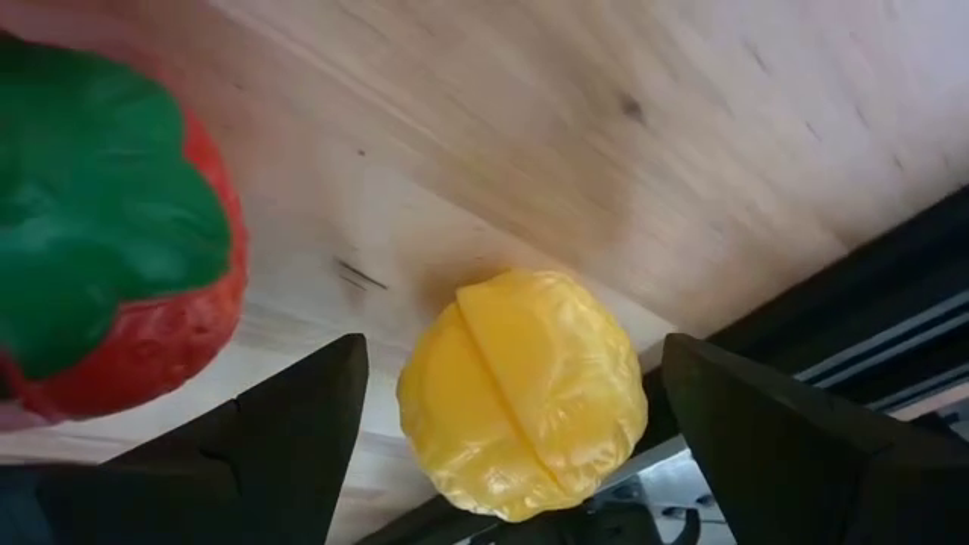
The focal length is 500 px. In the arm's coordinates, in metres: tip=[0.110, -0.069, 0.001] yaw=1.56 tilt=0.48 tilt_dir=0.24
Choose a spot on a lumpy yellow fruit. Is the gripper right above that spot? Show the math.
Lumpy yellow fruit: at (523, 398)
Spot straight below the gripper: (517, 305)
Offset right in the image ≈ -0.006 m
Offset up in the image ≈ 0.020 m (as if seen from straight overhead; perspective puts the point's pixel below the landing spot)
Image right, in the arm's axes = (cos(yaw), sin(yaw)) = (cos(1.56), sin(1.56)) = (0.011, 1.000)
Image up, in the arm's axes = (-sin(yaw), cos(yaw)) = (-1.000, 0.011)
Move = offset right * image right + offset up * image up = -0.006 * (0.011, 1.000) + 0.020 * (-1.000, 0.011) = (-0.020, -0.006) m
Goal = tip + move = (0.110, -0.069) + (-0.020, -0.006) = (0.090, -0.075) m
Length of the move = sqrt((-0.020)^2 + (-0.006)^2) = 0.021 m
Lined up (within 0.02 m)? 0.021 >= 0.02, so no
